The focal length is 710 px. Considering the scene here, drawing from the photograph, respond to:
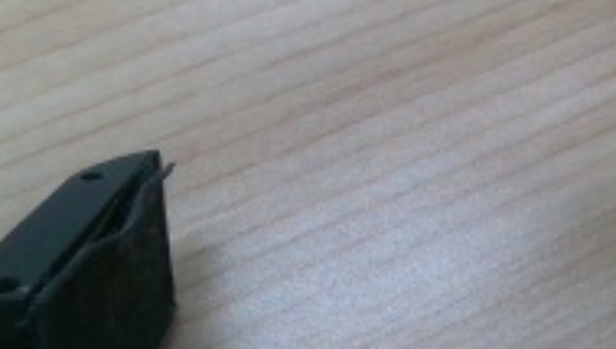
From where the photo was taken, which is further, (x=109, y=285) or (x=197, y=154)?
(x=197, y=154)

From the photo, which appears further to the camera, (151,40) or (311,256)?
(151,40)

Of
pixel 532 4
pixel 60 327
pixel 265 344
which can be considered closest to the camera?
pixel 60 327

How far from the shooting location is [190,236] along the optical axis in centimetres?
11.2

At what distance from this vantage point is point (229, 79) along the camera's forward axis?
0.411ft

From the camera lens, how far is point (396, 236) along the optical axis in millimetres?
110

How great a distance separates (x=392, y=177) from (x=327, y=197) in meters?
0.011

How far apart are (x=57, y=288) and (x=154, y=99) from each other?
6.5cm

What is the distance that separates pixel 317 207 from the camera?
4.45 inches

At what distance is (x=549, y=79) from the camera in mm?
121

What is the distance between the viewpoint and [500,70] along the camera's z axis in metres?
0.122

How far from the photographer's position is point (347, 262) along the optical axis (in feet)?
0.356

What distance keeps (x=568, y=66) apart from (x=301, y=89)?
4.7cm

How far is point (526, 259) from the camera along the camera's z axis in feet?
0.348

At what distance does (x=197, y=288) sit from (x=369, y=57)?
5.0cm

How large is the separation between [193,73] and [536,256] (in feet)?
0.216

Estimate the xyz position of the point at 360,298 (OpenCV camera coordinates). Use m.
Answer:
(0.008, 0.019, 0.106)

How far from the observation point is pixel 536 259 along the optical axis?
4.18 inches

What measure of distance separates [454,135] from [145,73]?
0.055m

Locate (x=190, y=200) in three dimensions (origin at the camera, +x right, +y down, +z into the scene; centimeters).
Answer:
(-1.9, 0.4, 11.5)

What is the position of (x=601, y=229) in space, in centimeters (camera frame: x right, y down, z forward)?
(4.6, 0.9, 10.7)

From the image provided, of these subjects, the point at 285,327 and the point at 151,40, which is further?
the point at 151,40

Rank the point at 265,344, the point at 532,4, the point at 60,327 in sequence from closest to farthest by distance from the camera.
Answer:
the point at 60,327, the point at 265,344, the point at 532,4
